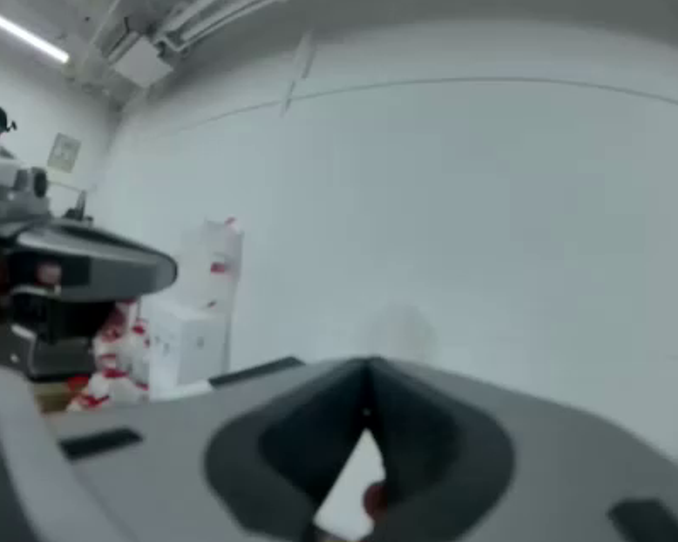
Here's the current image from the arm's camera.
Prompt: How far into the scene is the point at column 491, row 201, counting from the camera, in inches? Leave out the unit.
Response: 31.7

Prompt: From the point at column 461, row 364, how far is the point at column 289, row 242, in inches? Leave out the unit.
Response: 35.8

Prompt: Depth check: is the point at column 301, row 192 in front of the point at column 486, row 260 from the camera's point of view? (Y/N)
Response: N

Prompt: How far away from the viewer does the point at column 252, row 67 sit, in inches? Leave out the unit.
Response: 66.4

Prompt: Estimate the distance from the camera to the point at column 461, row 364. I need it in inches. Leave out the unit.
Response: 32.5

Prompt: How far from the camera would you say the point at column 510, row 313 is, in inches? Leave out the unit.
Response: 29.8

